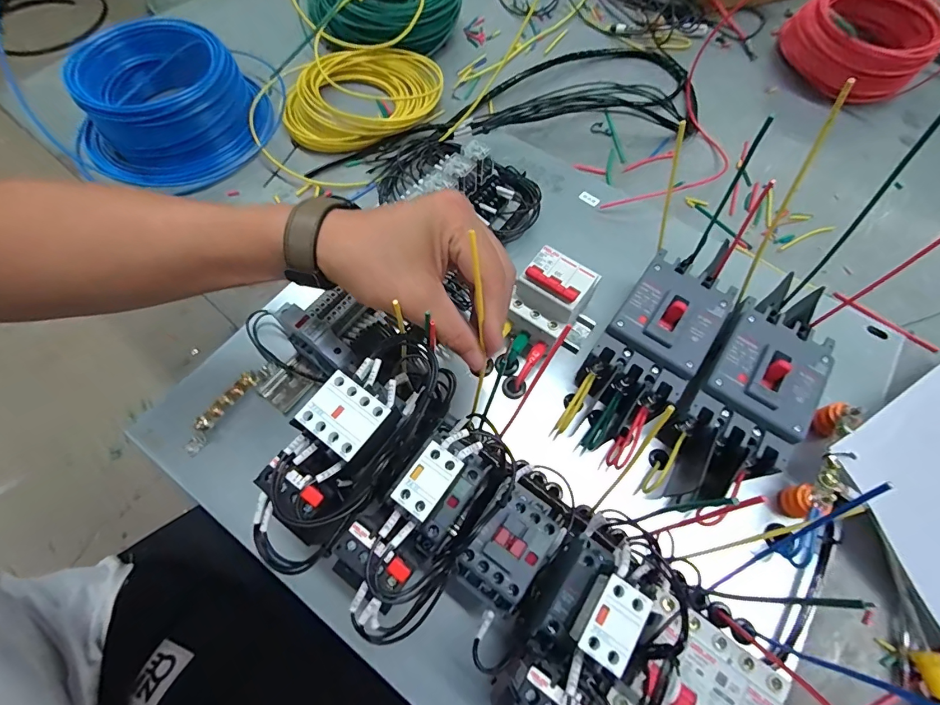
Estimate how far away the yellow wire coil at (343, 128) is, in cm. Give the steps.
Opposite edges: (284, 105), (441, 98)
True span: about 20.2 cm
Apparent span = sqrt((441 - 284)^2 + (105 - 98)^2) = 157 px
Focal length: about 430 px
Distance from the camera = focal length * true span / apparent span = 430 * 20.2 / 157 = 55.3 cm
